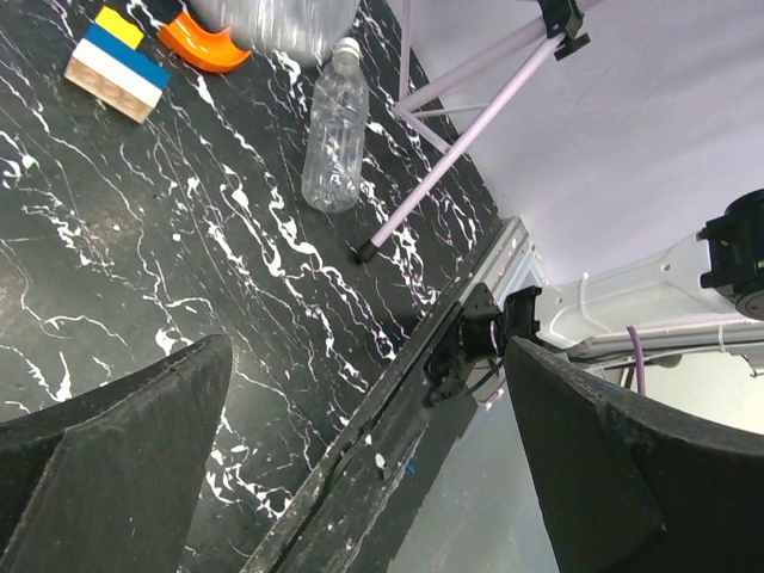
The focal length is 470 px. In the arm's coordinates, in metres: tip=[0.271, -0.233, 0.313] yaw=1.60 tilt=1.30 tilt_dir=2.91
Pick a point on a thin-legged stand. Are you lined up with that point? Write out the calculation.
Thin-legged stand: pixel (454, 156)
Going straight down, the gripper lands at: (108, 400)
Offset right in the image: about 0.259 m
Offset up in the image: about 0.266 m
Image right, in the arm's axes = (cos(yaw), sin(yaw)) = (cos(1.60), sin(1.60)) = (-0.029, 1.000)
Image up, in the arm's axes = (-sin(yaw), cos(yaw)) = (-1.000, -0.029)
Move = offset right * image right + offset up * image up = 0.259 * (-0.029, 1.000) + 0.266 * (-1.000, -0.029) = (-0.274, 0.251) m
New position = tip + move = (0.271, -0.233) + (-0.274, 0.251) = (-0.003, 0.018) m
Length of the move = sqrt((-0.274)^2 + 0.251^2) = 0.372 m
Lined up (within 0.02 m)? 0.372 >= 0.02, so no
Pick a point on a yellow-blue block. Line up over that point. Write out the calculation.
Yellow-blue block: pixel (115, 66)
Going straight down, the gripper lands at: (108, 400)
Offset right in the image: about -0.051 m
Offset up in the image: about 0.255 m
Image right, in the arm's axes = (cos(yaw), sin(yaw)) = (cos(1.60), sin(1.60)) = (-0.029, 1.000)
Image up, in the arm's axes = (-sin(yaw), cos(yaw)) = (-1.000, -0.029)
Move = offset right * image right + offset up * image up = -0.051 * (-0.029, 1.000) + 0.255 * (-1.000, -0.029) = (-0.254, -0.058) m
New position = tip + move = (0.271, -0.233) + (-0.254, -0.058) = (0.017, -0.291) m
Length of the move = sqrt((-0.254)^2 + (-0.058)^2) = 0.261 m
Lined up before moving (within 0.02 m)? 0.261 >= 0.02, so no
